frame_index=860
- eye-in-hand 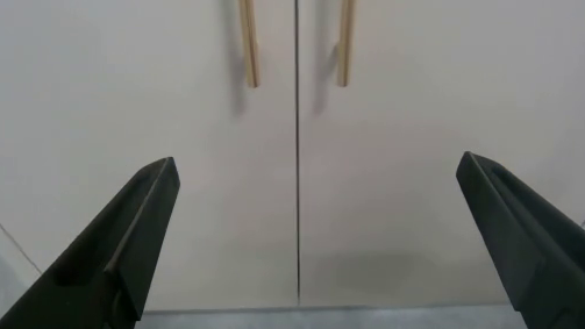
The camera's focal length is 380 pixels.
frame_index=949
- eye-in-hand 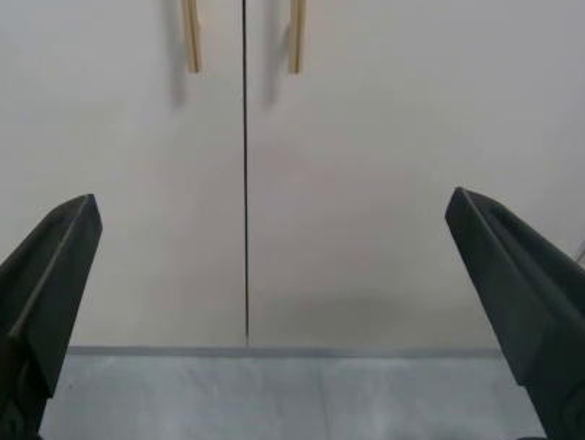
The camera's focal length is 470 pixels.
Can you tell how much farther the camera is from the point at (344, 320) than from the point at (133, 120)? Roughly 9.5 in.
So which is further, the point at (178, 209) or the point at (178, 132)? The point at (178, 209).
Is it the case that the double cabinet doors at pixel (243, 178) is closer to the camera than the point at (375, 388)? Yes.
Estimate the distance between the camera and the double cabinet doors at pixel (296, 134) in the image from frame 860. Roughly 15.1 in.
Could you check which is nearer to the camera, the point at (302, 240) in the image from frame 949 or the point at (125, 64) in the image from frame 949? The point at (125, 64) in the image from frame 949.
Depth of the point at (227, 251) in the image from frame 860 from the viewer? Roughly 20.4 in.
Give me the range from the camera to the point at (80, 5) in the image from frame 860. Roughly 11.5 in.
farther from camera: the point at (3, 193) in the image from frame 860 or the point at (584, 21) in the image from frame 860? The point at (3, 193) in the image from frame 860.
